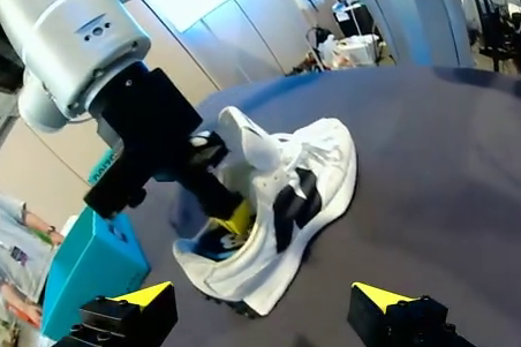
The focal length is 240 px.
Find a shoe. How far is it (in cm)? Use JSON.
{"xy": [295, 178], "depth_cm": 26.4}
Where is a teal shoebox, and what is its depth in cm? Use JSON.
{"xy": [98, 261], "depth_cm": 36.9}
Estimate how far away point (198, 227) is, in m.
0.444
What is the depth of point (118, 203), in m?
0.152
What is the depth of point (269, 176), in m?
0.239
